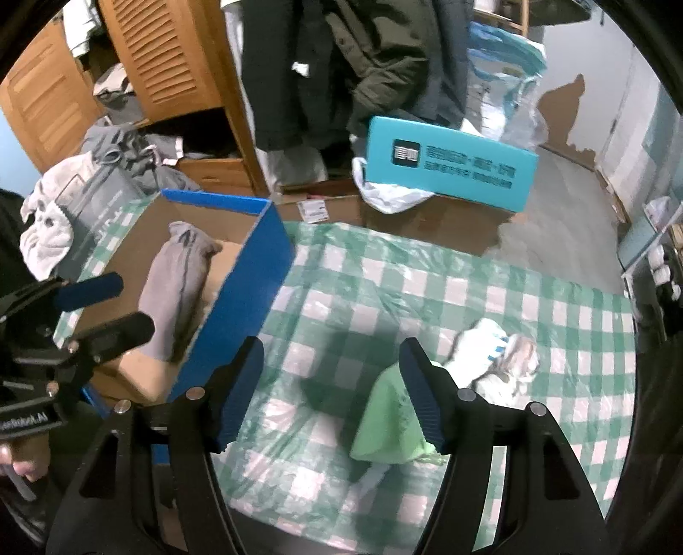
What is the distance between the camera and the spot at x=351, y=465? No need to be exact. Reply in plain English. Answer: That's 230 mm.
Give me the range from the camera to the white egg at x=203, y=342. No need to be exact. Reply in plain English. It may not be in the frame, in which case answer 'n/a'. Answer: n/a
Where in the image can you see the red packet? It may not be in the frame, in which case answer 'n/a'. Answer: n/a
Point to a green cloth, then give the depth in mm. It may not be in the frame, in which case answer 'n/a'. Answer: x=384, y=423, 203 mm
Distance from camera to the checked tablecloth at x=427, y=291: does it exceed 500 mm? Yes or no? It may not be in the frame, in which case answer 'n/a'. Answer: no
At what distance from the camera does the spot at x=290, y=392 appear? No need to be exact. Reply in plain English. Answer: It's 269 mm away.
